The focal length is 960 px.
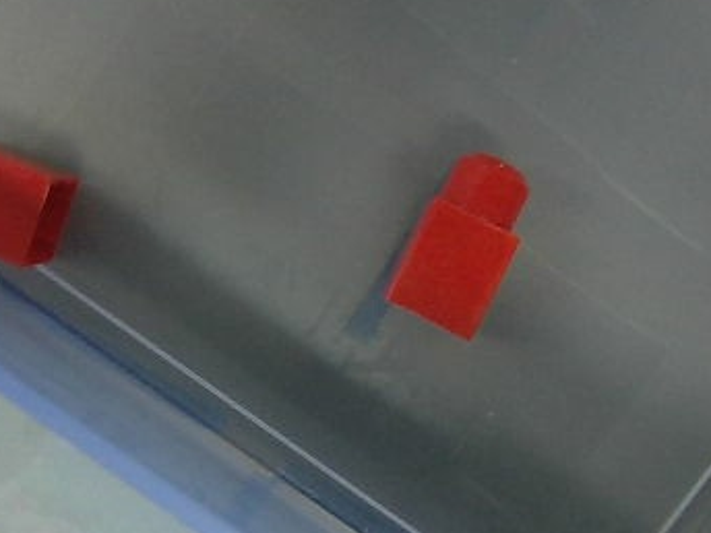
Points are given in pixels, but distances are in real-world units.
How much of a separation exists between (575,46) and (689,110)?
4.7 cm

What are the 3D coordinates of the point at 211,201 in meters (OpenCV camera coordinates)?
(-0.051, -0.023, 0.345)

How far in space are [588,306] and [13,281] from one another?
8.18 inches

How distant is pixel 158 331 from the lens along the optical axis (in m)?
0.348

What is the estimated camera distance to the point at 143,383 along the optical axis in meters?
0.349

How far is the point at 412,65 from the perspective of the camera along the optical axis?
0.342 metres

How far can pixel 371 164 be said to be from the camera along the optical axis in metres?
0.344

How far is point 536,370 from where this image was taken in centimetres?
34.9

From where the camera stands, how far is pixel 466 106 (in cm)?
34.3

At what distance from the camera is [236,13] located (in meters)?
0.341

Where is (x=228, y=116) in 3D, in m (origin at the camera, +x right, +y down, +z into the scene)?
(-0.045, -0.053, 0.343)

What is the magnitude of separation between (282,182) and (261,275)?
0.034 meters

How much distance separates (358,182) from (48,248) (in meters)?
0.110

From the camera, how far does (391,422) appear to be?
0.350m

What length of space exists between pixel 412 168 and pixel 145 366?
4.74 inches

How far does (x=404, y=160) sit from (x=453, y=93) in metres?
0.029

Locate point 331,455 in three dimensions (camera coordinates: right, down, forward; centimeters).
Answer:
(-0.9, 7.0, 35.1)

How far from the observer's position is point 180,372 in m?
0.349
